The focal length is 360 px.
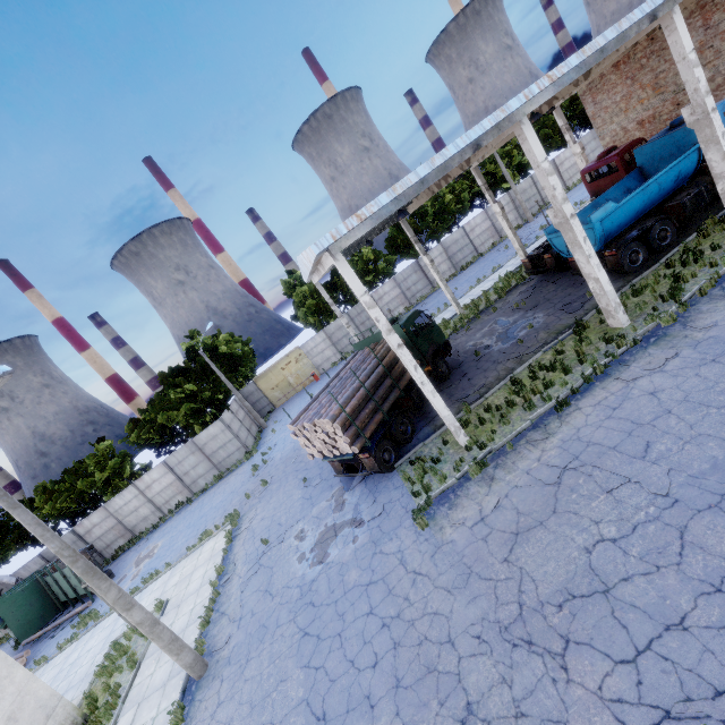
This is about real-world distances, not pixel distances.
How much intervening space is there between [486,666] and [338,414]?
7909 millimetres

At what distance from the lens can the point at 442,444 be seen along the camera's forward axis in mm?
13570

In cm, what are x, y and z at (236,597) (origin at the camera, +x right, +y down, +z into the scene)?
(-470, 875, 1349)

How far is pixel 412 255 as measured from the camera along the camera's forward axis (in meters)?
40.2

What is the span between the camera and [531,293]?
20672 mm

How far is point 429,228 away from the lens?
41.2m

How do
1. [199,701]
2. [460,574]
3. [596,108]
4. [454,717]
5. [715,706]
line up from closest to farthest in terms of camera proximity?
[715,706] → [454,717] → [460,574] → [199,701] → [596,108]

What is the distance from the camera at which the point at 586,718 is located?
5.34 metres

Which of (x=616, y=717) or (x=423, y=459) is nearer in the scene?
(x=616, y=717)

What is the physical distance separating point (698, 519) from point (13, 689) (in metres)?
19.5

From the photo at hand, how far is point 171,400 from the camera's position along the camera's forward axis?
106 ft

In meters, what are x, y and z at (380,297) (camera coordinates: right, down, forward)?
(1.82, -6.77, 37.66)

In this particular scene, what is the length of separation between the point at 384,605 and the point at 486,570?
2816 millimetres

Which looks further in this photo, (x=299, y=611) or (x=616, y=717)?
(x=299, y=611)

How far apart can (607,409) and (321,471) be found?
41.6 feet

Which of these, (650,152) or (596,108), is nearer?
(650,152)

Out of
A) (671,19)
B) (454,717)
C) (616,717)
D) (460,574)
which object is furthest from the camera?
(671,19)

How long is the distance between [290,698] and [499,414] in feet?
32.9

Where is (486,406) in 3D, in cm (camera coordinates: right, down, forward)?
(476, 167, 1391)

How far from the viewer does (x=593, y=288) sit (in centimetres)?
1275

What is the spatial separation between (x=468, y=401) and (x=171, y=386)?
80.4 feet

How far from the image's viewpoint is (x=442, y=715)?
6.47 meters

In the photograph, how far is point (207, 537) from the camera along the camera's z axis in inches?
773
